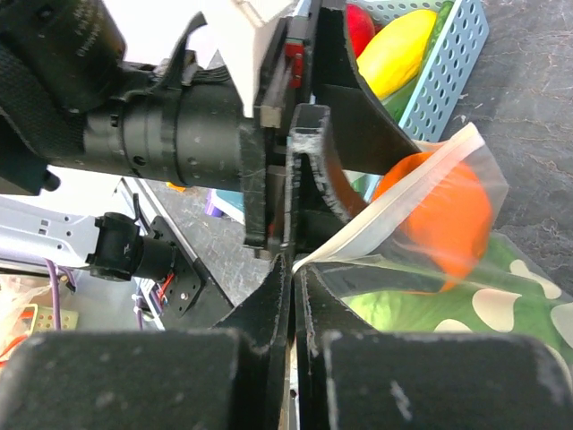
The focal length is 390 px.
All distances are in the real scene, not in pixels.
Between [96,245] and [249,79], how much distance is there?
0.443 meters

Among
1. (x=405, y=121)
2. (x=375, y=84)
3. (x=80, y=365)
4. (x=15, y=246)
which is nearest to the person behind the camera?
(x=80, y=365)

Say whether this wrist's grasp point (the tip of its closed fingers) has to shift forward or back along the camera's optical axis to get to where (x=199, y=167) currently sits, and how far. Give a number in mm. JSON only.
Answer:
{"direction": "forward", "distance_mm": 25}

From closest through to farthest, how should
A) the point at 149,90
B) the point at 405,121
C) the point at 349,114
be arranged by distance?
the point at 149,90, the point at 349,114, the point at 405,121

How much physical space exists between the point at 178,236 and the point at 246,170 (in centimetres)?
50.3

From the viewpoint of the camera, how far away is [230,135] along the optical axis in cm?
16.5

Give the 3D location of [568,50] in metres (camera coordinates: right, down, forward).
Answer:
(0.245, -0.143, 0.326)

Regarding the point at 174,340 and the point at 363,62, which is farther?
the point at 363,62

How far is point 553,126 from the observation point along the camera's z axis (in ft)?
1.042

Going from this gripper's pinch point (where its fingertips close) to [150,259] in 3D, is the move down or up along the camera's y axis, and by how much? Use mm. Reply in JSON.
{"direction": "down", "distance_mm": 48}

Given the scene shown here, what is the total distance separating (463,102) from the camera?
14.79 inches

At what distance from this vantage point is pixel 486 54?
375 mm

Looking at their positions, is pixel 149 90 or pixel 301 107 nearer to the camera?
pixel 301 107

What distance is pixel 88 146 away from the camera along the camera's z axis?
17.4cm

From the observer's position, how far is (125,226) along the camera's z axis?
1.762 feet

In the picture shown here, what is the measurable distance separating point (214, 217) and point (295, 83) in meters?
0.441

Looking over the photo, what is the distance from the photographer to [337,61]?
0.655ft

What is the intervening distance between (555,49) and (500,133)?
8.5 cm

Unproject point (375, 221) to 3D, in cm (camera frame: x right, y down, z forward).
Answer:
(3.5, 0.3, 15.0)

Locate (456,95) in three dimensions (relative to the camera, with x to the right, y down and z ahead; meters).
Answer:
(0.164, -0.115, 0.368)

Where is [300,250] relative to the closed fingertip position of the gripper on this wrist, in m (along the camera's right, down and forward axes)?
(0.003, -0.002, 0.014)

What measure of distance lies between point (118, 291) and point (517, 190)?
66.1cm

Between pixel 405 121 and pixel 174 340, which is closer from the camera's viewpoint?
pixel 174 340

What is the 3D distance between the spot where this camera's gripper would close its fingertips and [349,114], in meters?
0.107

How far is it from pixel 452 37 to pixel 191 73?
10.01 inches

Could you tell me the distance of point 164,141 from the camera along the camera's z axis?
0.168 m

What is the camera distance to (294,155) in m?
0.122
